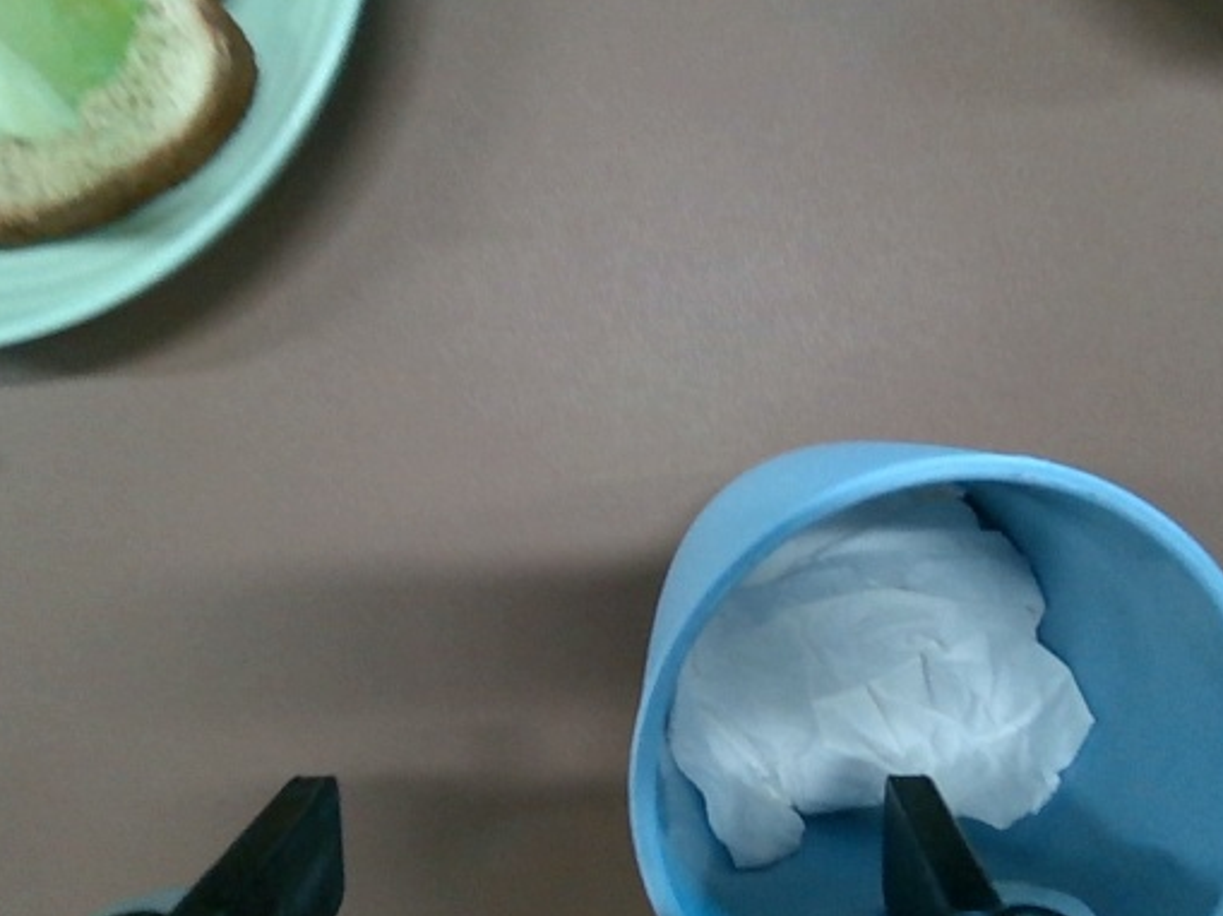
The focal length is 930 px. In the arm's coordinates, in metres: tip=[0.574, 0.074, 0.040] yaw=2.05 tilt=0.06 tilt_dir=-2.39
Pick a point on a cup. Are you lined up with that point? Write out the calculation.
Cup: at (1154, 833)
Where the gripper would land: (632, 711)
Error right in the image ~ 0.088 m
Error up in the image ~ -0.002 m
Image right, in the arm's axes = (cos(yaw), sin(yaw)) = (cos(2.05), sin(2.05)) = (-0.461, 0.887)
Image up, in the arm's axes = (-sin(yaw), cos(yaw)) = (-0.887, -0.461)
Move = error right * image right + error up * image up = 0.088 * (-0.461, 0.887) + (-0.002) * (-0.887, -0.461) = (-0.039, 0.079) m
Target = tip + move = (0.574, 0.074) + (-0.039, 0.079) = (0.535, 0.153) m
Distance to move = sqrt((-0.039)**2 + 0.079**2) = 0.088 m
Lined up (within 0.02 m)? 0.088 >= 0.02, so no
